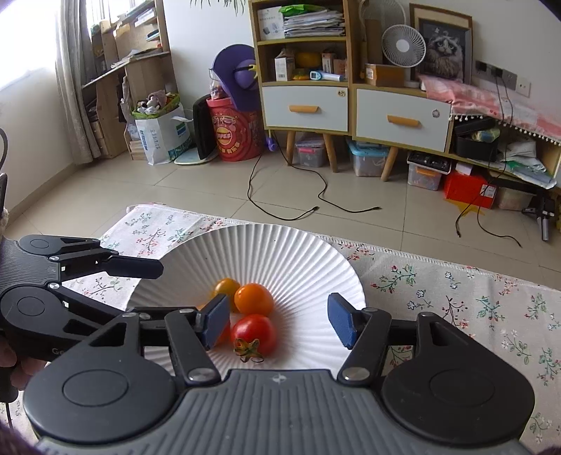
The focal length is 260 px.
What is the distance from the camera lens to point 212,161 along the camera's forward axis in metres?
1.318

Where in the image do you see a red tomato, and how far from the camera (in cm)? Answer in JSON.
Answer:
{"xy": [254, 334], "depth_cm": 18.3}

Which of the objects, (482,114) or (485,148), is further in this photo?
(485,148)

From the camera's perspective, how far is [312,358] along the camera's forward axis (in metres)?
0.172

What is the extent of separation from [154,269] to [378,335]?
0.198 metres

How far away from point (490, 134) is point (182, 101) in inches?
65.15

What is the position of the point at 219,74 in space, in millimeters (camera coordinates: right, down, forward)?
(-259, -718, 964)

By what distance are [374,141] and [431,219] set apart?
0.363 m

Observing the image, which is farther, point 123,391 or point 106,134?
point 106,134

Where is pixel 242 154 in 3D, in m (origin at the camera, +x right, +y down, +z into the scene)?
(-0.180, -0.419, 1.263)

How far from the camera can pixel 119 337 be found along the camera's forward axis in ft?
0.228

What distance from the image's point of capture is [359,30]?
28.33 inches

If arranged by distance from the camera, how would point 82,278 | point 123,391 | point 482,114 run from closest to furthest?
point 123,391, point 82,278, point 482,114

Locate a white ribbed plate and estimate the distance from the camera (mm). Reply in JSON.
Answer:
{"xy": [281, 252], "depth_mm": 260}

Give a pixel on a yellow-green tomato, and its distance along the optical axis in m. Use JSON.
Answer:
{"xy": [227, 286], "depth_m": 0.230}

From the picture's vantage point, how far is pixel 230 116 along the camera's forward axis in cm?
113.2

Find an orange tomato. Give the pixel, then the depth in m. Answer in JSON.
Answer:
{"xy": [253, 299], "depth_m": 0.212}

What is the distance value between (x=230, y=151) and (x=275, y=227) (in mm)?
1096

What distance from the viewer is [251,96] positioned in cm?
106.5

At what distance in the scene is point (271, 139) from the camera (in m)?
1.141

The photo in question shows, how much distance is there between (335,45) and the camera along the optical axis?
0.869 m
